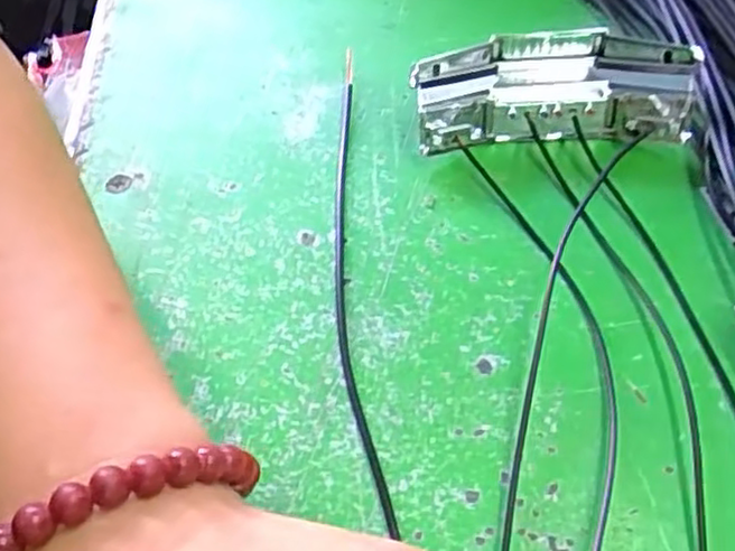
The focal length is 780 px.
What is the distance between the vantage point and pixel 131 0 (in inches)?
14.61

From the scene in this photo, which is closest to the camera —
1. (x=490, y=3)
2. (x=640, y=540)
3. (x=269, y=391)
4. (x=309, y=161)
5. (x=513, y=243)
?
(x=640, y=540)

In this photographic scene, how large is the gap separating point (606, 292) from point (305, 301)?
0.316 ft

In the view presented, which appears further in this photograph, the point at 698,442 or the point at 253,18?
the point at 253,18

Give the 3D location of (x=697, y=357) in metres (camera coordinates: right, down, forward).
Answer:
(0.099, 0.025, 0.234)

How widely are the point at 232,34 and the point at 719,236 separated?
0.220 meters

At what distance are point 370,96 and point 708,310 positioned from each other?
149mm

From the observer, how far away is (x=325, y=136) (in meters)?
0.301

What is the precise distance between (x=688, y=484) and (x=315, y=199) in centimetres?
15.2

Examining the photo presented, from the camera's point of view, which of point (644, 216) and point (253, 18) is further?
point (253, 18)

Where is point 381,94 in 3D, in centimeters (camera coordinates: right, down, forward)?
(0.6, -7.2, 31.2)

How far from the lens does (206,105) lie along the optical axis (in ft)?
1.049

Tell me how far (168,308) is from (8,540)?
0.372ft

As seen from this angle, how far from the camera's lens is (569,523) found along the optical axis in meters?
0.205

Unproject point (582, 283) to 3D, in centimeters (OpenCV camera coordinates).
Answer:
(6.8, 0.3, 24.8)

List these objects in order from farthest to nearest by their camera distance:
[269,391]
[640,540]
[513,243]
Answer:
[513,243], [269,391], [640,540]

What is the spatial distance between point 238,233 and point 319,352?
58 millimetres

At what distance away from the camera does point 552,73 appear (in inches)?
11.41

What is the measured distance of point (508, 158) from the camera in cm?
28.7

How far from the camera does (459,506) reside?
0.691 feet

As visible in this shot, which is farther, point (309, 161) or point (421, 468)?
point (309, 161)

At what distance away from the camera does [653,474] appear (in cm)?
21.3

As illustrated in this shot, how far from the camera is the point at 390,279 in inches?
10.16
